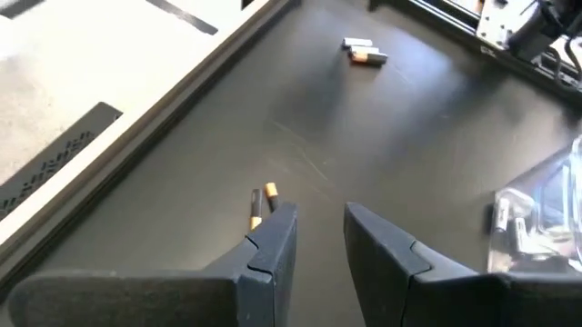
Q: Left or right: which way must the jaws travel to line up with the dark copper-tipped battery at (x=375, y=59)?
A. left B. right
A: B
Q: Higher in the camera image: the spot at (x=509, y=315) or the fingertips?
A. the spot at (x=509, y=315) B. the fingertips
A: B
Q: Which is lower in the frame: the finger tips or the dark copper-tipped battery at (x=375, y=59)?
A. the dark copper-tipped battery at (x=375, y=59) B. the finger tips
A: B
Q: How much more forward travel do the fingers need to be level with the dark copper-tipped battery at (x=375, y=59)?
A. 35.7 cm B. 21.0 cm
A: A
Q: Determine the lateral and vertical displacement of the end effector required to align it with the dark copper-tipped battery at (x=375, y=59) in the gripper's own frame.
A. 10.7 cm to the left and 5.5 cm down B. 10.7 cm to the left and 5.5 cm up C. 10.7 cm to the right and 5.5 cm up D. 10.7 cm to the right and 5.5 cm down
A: C
